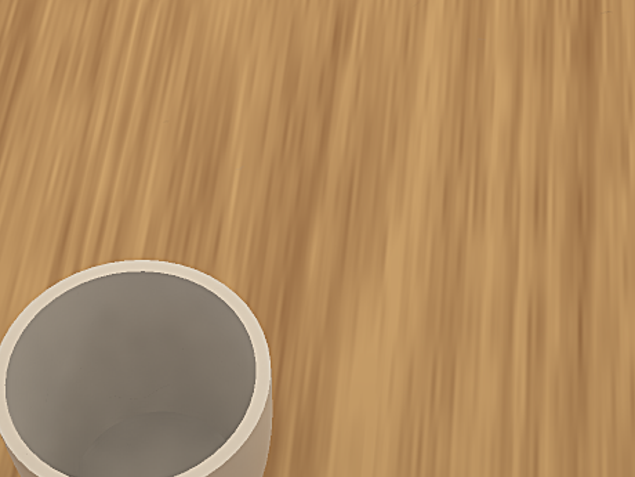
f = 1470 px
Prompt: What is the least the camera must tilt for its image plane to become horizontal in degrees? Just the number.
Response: 36

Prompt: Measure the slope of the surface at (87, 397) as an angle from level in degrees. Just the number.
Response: 77

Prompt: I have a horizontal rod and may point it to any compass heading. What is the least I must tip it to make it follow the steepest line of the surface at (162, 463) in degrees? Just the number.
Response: 0

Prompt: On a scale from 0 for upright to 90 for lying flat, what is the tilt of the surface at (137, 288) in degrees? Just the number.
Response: 1

